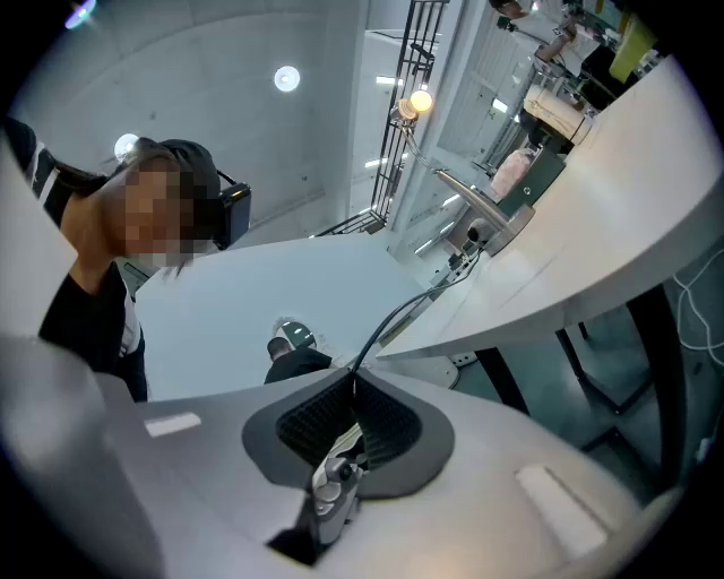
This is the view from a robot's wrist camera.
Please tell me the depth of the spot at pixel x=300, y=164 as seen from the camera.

444 cm.

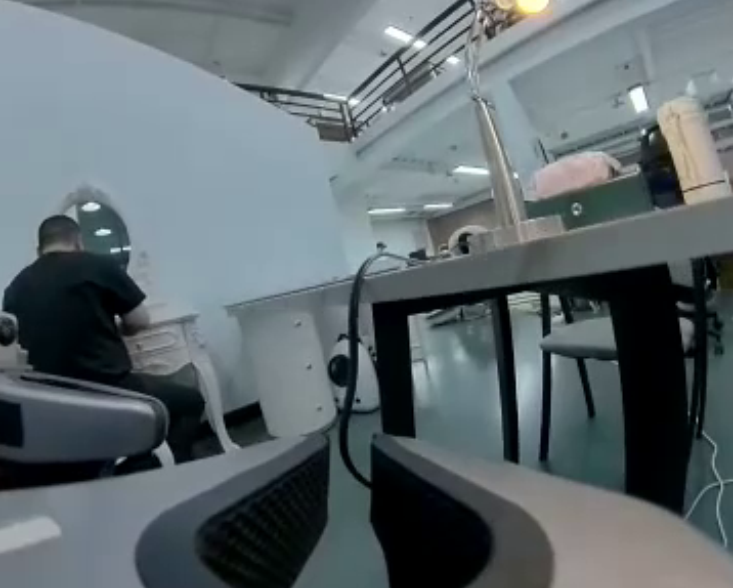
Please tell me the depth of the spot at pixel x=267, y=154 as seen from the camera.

205 cm.

